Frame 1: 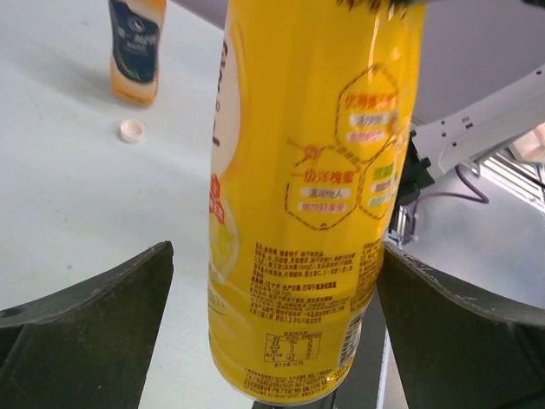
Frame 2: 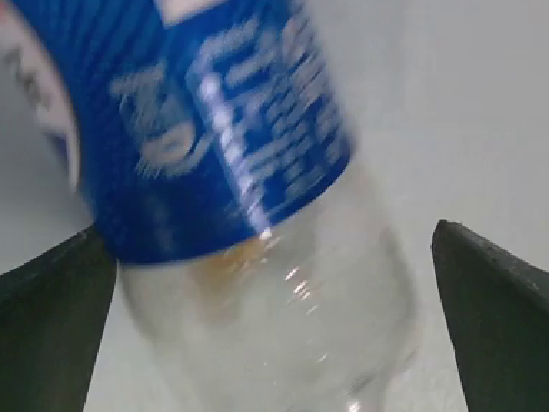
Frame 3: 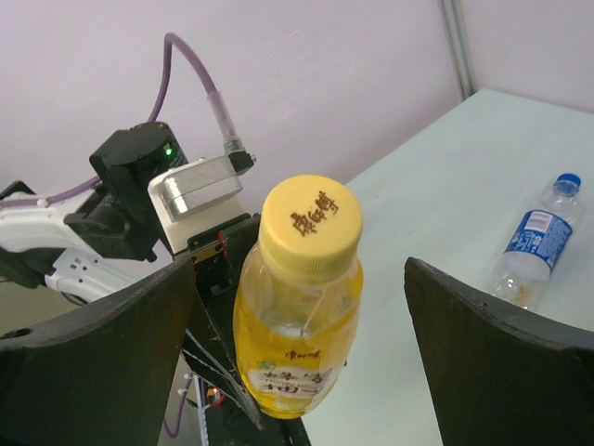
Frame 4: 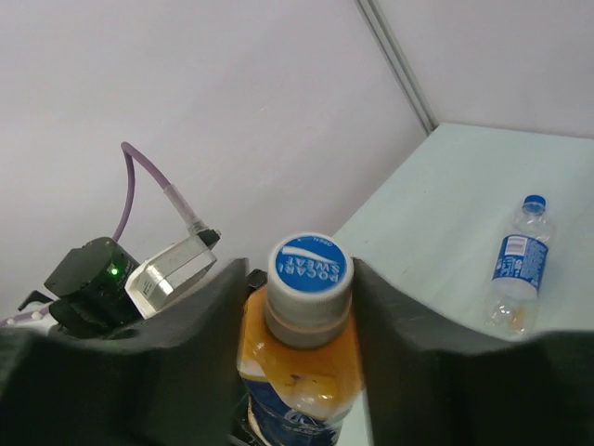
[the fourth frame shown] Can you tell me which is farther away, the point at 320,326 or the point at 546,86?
point at 546,86
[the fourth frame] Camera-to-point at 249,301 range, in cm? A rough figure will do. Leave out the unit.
14
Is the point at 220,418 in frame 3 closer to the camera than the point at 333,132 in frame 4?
yes
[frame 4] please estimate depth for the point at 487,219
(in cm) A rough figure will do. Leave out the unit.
66
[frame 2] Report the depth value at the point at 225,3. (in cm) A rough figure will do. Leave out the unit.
9
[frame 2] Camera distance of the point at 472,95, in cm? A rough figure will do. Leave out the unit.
17
